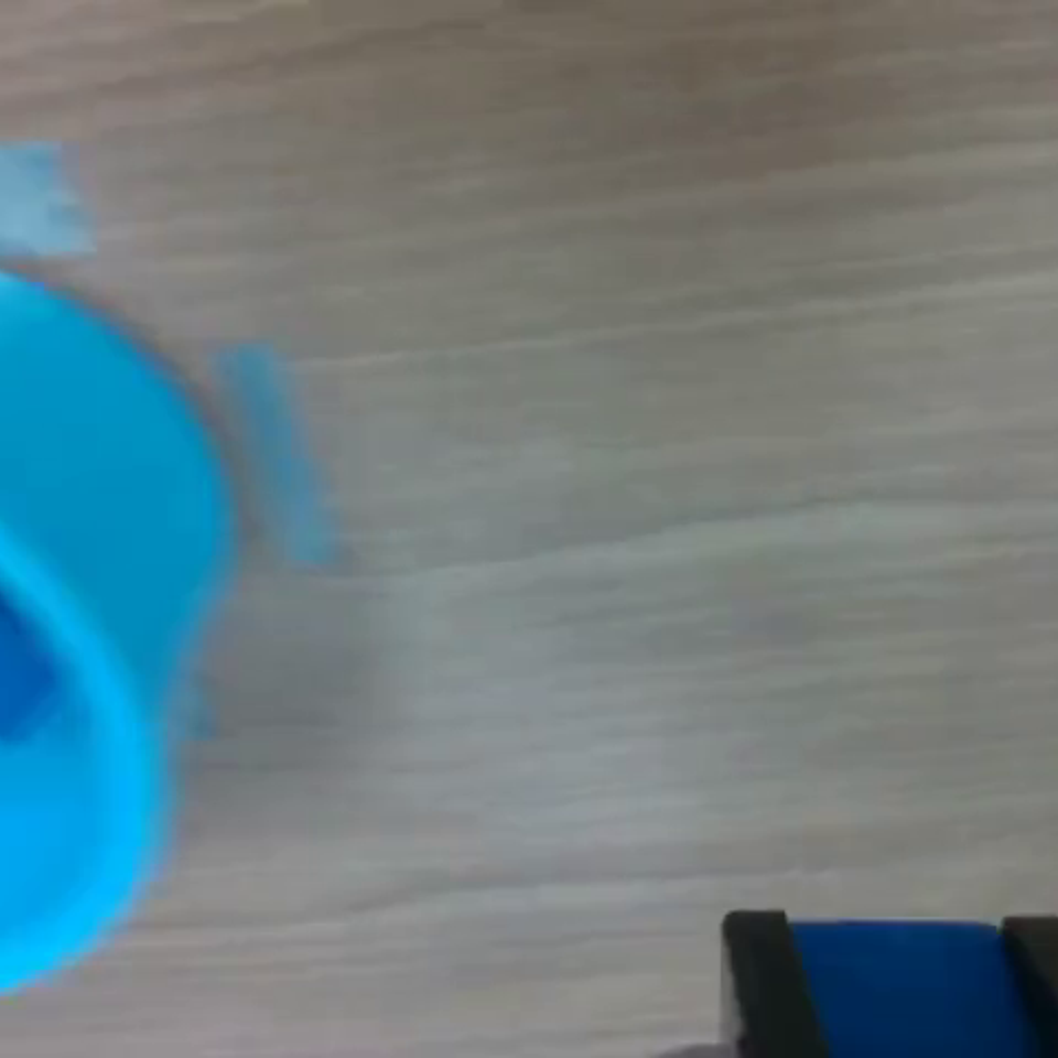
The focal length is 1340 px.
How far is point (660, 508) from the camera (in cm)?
24.1
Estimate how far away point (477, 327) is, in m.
0.225
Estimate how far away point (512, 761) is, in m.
0.269
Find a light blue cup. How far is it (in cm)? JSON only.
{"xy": [76, 497], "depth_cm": 18.3}
